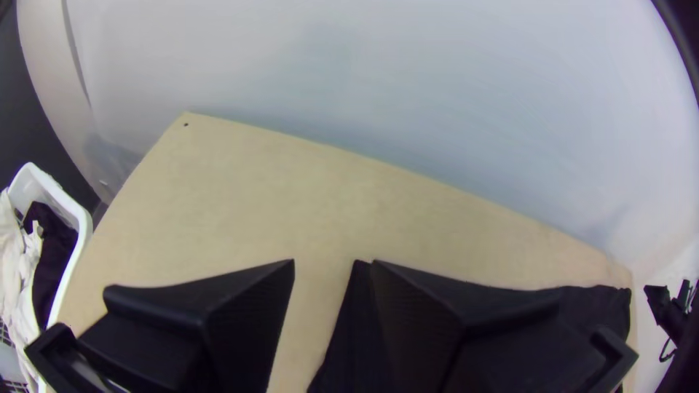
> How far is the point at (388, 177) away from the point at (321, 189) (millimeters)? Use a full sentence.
The segment joining the point at (388, 177) and the point at (321, 189) has a length of 86 mm.
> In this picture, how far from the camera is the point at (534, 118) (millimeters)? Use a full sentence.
The camera is separated from the point at (534, 118) by 237 mm.
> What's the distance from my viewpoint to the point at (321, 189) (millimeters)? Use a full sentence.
The estimated depth of the point at (321, 189) from the camera is 274 mm.
